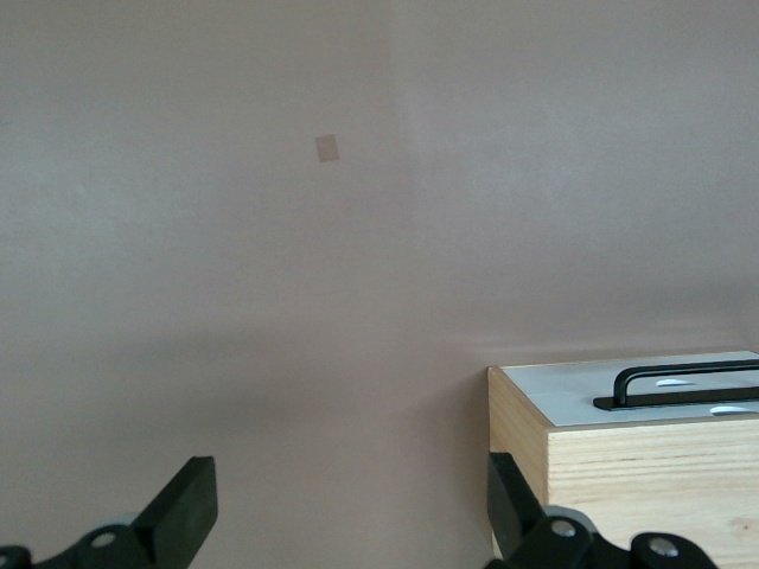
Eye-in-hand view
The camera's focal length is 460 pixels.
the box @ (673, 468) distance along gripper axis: 207 mm.
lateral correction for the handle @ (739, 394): Right.
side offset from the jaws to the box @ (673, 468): Right 251 mm.
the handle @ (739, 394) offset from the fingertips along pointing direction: 259 mm.
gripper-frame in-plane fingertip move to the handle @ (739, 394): Right 344 mm; down 59 mm.
